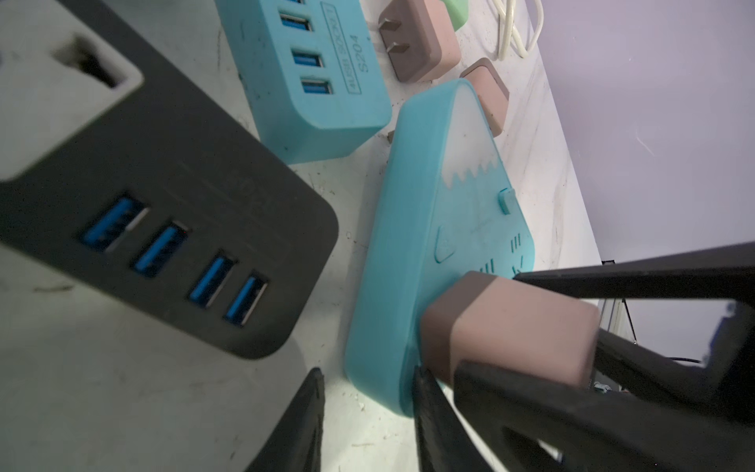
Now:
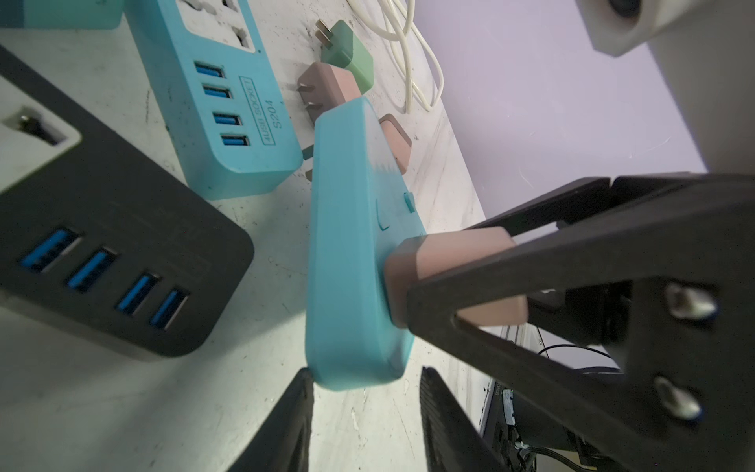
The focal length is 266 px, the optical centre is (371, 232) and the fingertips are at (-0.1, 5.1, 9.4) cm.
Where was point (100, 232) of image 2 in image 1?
[169, 202]
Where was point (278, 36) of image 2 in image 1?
out of view
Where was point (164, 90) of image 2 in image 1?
[236, 26]
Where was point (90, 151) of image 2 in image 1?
[154, 97]
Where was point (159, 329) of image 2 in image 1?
[236, 324]
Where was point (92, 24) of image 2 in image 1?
out of view
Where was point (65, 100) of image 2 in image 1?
[123, 29]
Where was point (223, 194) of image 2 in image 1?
[301, 157]
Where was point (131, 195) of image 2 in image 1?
[201, 155]
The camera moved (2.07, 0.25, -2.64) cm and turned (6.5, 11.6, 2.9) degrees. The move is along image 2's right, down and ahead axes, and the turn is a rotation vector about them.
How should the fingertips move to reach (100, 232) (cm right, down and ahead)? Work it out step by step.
In image 1: (169, 202)
Lens distortion: small
Corrected for the turn = (169, 202) rotated by (-6.5, -11.6, -2.9) degrees = (68, 243)
Disparity in x = 68 - 100 = -32 px
Pixels from centre = 68 - 371 = -303 px
Depth = (focal length * move right - pixels from centre * move ahead) / disparity = (266 * 2.07 - (-303) * (-2.64)) / (-32) = (550.62 - 799.92) / (-32) = -249.3 / (-32) = 7.8 cm
Right of the camera = (x - centre x) * depth / focal length = (100 - 371) * 7.8 / 266 = -7.9 cm
Down from the camera = (y - centre y) * depth / focal length = (232 - 232) * 7.8 / 266 = 0.0 cm
From the fingertips = (right, down, depth) - fingertips = (-7.9, 0.0, 7.8) - (-0.1, 5.1, 9.4) = (-7.8, -5.1, -1.6) cm
Between the fingers? no
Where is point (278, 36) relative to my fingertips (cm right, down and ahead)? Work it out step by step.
In image 1: out of view, so can't triangulate
Depth: about 20.6 cm
Right of the camera: about -7.2 cm
Down from the camera: about -14.2 cm
From the fingertips = (right, down, depth) - fingertips = (-7.2, -14.2, 20.6) - (-0.1, 5.1, 9.4) = (-7.1, -19.3, 11.2) cm
Between the fingers? no
